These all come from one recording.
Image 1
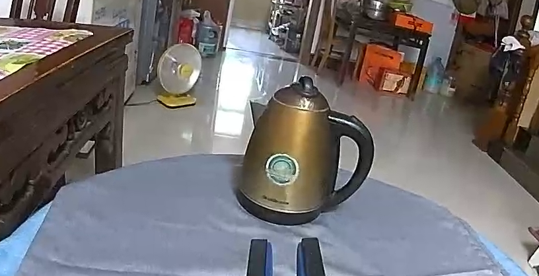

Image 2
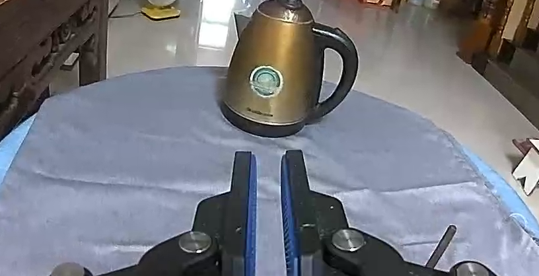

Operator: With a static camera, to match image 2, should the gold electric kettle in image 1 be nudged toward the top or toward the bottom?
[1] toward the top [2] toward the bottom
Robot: 1
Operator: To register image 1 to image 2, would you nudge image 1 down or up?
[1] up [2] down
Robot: 1
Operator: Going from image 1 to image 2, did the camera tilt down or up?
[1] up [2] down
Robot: 2
